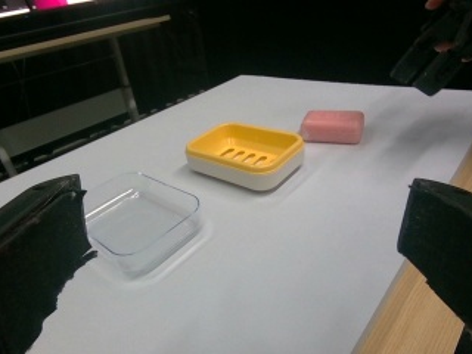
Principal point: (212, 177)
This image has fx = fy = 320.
Operator: Give the position of the pink soap bar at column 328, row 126 in the camera frame (x forward, y right, z up), in inches.
Robot: 16.4, 5.9, 2.6
